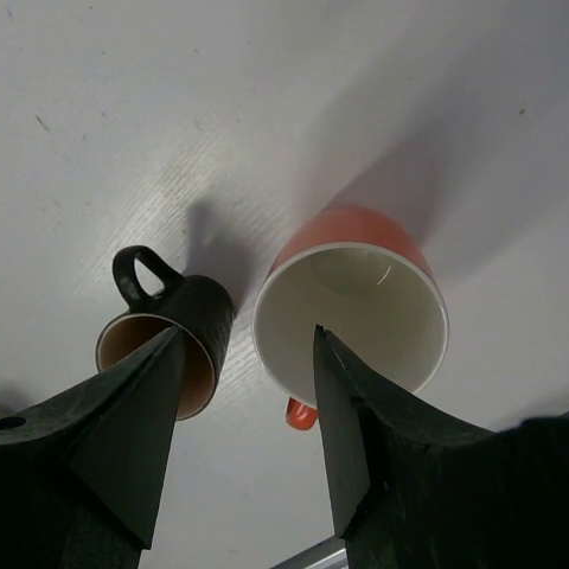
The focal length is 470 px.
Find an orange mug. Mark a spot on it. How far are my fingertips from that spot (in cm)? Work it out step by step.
Where the fingertips would meet: pixel (246, 339), depth ≈ 14.9 cm
Orange mug: pixel (352, 275), depth ≈ 28.5 cm
Ahead = object depth - fingertip depth = 28.5 - 14.9 = 13.6 cm
Right of the fingertips ≈ 6.0 cm
Down from the fingertips ≈ -2.2 cm
Total distance = sqrt(ahead^2 + right^2 + down^2) = sqrt(13.6^2 + 6.0^2 + (-2.2)^2) = 15.0 cm
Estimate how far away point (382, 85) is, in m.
0.25
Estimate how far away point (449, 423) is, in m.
0.07
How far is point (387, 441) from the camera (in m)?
0.07
